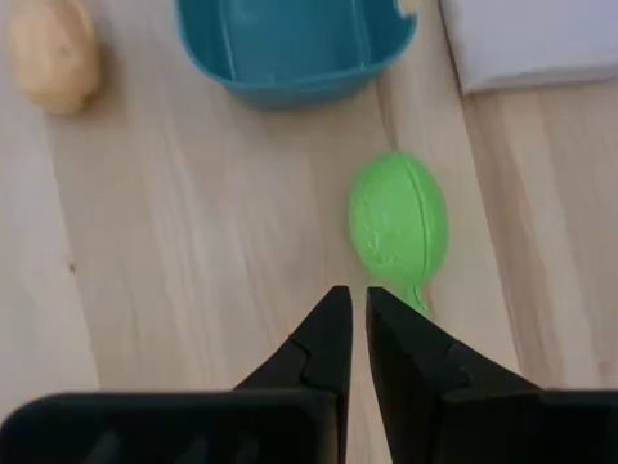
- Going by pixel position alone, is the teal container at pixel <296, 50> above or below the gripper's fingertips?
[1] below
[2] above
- 2
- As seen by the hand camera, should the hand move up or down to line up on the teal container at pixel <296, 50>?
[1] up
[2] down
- 1
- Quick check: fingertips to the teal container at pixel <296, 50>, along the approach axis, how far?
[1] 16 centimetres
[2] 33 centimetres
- 1
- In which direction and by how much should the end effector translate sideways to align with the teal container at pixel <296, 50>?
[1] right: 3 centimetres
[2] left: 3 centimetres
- 2
